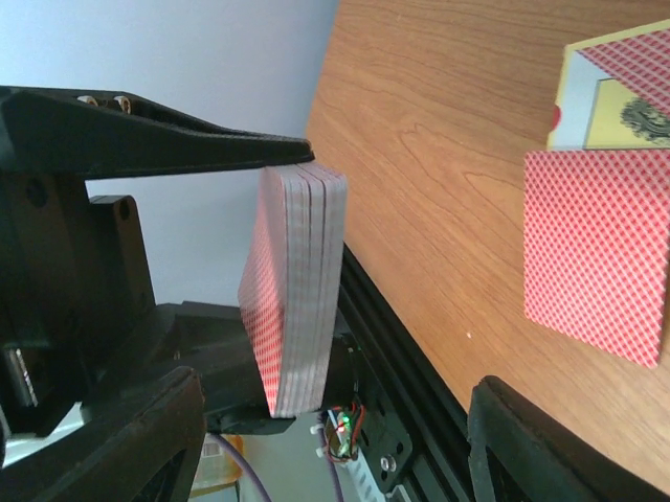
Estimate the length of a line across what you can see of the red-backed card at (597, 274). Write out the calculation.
Actual size ≈ 8.7 cm
Edge pixels: (597, 151), (597, 346)
Size in the image = 346 - 151 = 195 px
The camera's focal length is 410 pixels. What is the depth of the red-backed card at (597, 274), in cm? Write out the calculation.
Depth = focal length × actual size / size in the image = 410 × 8.7 / 195 = 18.3 cm
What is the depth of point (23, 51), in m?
0.405
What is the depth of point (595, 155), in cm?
16.7
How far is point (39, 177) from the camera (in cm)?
10.9
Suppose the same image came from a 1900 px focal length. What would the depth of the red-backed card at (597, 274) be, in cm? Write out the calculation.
Depth = focal length × actual size / size in the image = 1900 × 8.7 / 195 = 84.8 cm
